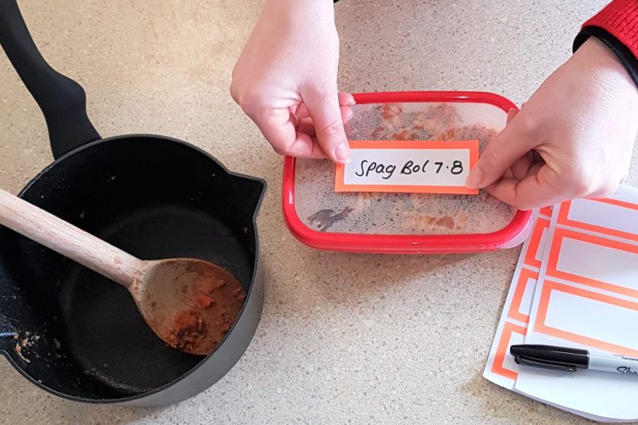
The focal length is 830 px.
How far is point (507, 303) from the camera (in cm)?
54.9
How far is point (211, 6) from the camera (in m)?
0.646
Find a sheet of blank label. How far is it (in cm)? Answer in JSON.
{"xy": [609, 300], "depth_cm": 54.4}
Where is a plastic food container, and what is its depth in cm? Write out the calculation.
Position in the image: (405, 209)
Edges: (285, 214), (504, 126)
Span in pixels = √((504 − 285)² + (214 − 126)²) = 236 px
Physical span ≈ 15.3 cm
Depth = focal length × physical span / span in pixels = 830 × 15.3 / 236 = 53.8 cm
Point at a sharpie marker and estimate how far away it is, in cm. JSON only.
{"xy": [612, 363], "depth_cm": 52.0}
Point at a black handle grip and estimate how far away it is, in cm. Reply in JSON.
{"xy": [26, 53], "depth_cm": 50.2}
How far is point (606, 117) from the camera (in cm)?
46.5
